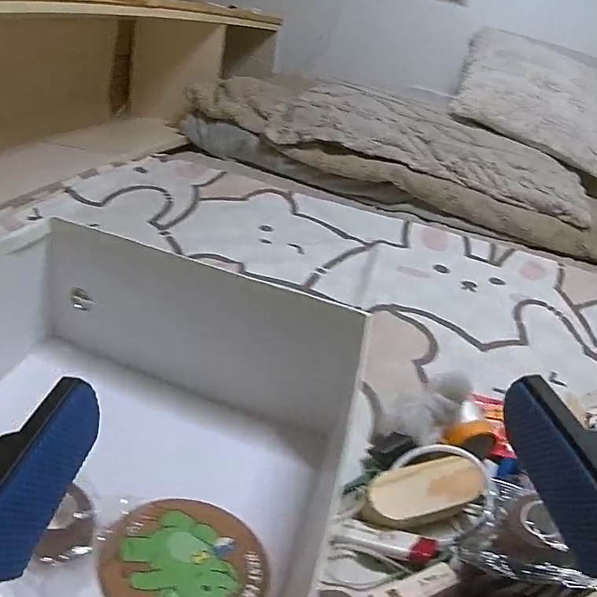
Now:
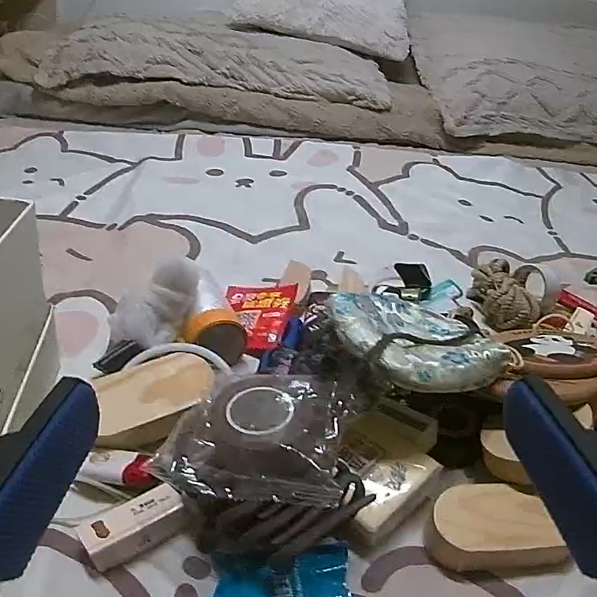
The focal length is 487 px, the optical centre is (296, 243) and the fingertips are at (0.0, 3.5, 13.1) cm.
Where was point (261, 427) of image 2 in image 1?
[545, 531]
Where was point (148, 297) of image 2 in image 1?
[429, 403]
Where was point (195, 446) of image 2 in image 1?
[484, 538]
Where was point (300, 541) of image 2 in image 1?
out of view
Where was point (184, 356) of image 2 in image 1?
[460, 460]
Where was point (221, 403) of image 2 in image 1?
[517, 508]
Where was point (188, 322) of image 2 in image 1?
[453, 427]
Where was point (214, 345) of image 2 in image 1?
[475, 451]
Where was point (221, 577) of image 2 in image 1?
out of view
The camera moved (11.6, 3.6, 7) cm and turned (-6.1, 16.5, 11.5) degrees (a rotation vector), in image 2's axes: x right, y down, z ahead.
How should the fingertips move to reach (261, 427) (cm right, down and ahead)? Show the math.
Match in image 1: (545, 531)
Lens distortion: too large to triangulate
Estimated depth ≈ 19.2 cm
Right of the camera ≈ -1.4 cm
Down from the camera ≈ 7.7 cm
From the fingertips = (right, down, depth) - fingertips = (-1.4, 7.7, 19.2) - (0.0, 3.5, 13.1) = (-1.4, 4.2, 6.1) cm
If I closed now, would that point be between the fingertips? no
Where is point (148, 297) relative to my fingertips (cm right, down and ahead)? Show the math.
Match in image 1: (429, 403)
Lens distortion: too large to triangulate
Estimated depth ≈ 31.6 cm
Right of the camera ≈ -10.0 cm
Down from the camera ≈ 3.7 cm
From the fingertips = (right, down, depth) - fingertips = (-10.0, 3.7, 31.6) - (0.0, 3.5, 13.1) = (-10.0, 0.2, 18.5) cm
If I closed now, would that point be between the fingertips? no
